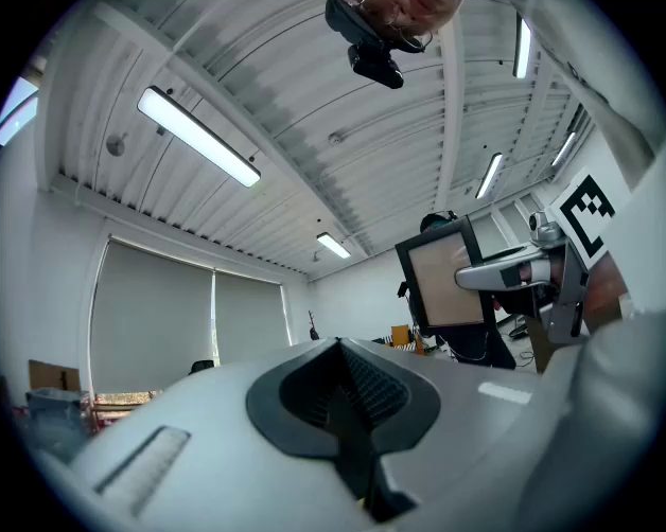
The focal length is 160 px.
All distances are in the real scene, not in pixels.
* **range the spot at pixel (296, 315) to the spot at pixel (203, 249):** 7.8 ft.
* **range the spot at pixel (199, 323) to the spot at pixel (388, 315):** 12.0 ft.
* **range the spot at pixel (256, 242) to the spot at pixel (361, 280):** 8.6 ft.
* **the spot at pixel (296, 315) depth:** 11.8 ft.
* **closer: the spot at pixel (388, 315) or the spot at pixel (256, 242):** The spot at pixel (256, 242).
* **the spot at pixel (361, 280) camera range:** 13.2 ft.
